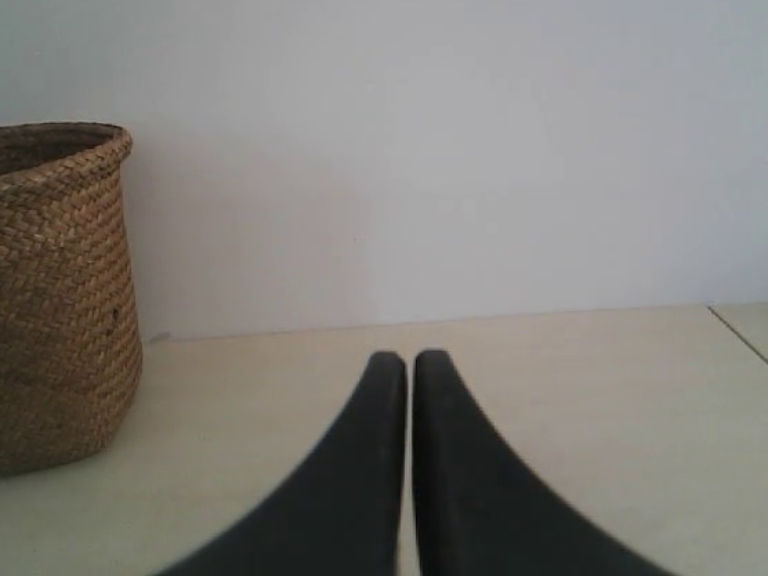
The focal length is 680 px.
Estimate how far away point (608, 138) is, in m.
0.668
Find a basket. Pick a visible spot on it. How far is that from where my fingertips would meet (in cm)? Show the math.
Where the fingertips would meet: at (414, 394), depth ≈ 12.0 cm
Basket: at (46, 294), depth ≈ 47.5 cm
Forward = object depth − fingertip depth = 47.5 − 12.0 = 35.5 cm
Right of the fingertips ≈ -25.6 cm
Down from the fingertips ≈ 2.4 cm
Straight-line distance = √(forward² + right² + down²) = √(35.5² + (-25.6)² + 2.4²) = 43.8 cm
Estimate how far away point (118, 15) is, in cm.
59.2
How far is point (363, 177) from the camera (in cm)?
66.5
